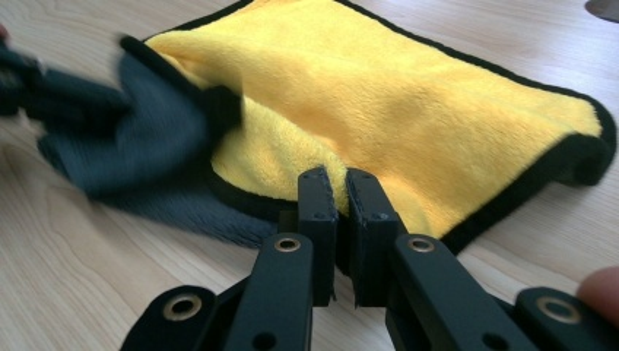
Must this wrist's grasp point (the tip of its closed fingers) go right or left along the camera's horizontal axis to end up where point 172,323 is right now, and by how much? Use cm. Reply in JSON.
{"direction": "left", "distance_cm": 3.1}

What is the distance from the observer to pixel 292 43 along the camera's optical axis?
0.25 metres

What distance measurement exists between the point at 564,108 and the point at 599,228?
6.6 centimetres

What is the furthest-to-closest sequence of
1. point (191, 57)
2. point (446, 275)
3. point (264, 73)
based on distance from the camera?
1. point (191, 57)
2. point (264, 73)
3. point (446, 275)

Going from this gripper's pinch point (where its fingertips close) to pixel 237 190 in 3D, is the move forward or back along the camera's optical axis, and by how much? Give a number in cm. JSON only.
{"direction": "forward", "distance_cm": 3.4}

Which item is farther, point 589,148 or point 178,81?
point 178,81

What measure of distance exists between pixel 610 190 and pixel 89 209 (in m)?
0.28

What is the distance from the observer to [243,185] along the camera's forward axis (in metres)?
0.14

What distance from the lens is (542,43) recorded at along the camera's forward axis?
0.25 m

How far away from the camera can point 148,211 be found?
16.3cm

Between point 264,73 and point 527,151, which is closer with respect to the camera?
point 527,151

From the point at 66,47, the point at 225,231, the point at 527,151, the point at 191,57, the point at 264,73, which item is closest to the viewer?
the point at 527,151

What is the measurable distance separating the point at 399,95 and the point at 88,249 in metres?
0.17

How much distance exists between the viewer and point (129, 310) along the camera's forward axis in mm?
138

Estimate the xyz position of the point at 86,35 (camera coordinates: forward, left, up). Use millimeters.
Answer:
(294, 207, 130)

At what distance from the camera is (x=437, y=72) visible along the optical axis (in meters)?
0.21

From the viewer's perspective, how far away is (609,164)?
0.16 metres

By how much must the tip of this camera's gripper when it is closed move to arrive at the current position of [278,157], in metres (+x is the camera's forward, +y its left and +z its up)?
(0.016, 0.021, 0.014)

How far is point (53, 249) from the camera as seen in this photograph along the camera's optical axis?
0.522ft

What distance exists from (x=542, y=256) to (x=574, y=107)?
92 mm

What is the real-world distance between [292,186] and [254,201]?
2.8 cm

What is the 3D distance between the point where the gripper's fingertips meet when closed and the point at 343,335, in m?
0.06

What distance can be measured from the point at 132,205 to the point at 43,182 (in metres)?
0.07

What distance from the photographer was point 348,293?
5.40 inches

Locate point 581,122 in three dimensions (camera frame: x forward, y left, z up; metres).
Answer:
(0.166, -0.144, 0.028)

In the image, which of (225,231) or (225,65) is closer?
(225,231)

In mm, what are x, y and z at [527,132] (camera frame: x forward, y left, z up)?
(125, -87, 17)
